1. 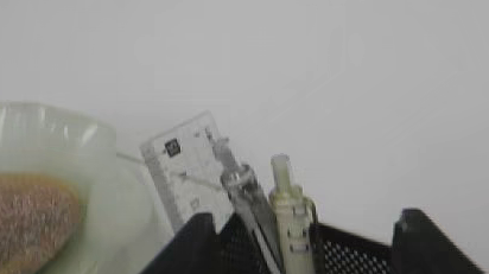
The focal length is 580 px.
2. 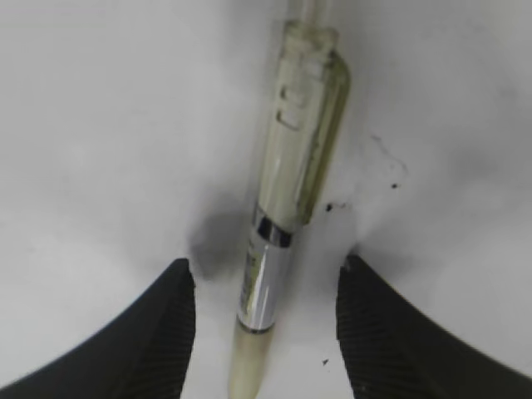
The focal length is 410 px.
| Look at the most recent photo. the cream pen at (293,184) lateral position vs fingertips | Right: 0.7 centimeters |
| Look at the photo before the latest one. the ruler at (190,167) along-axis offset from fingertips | 6.1 centimeters |
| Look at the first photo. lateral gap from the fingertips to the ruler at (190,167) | Left: 3.5 centimeters |
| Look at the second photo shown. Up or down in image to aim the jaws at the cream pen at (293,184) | Up |
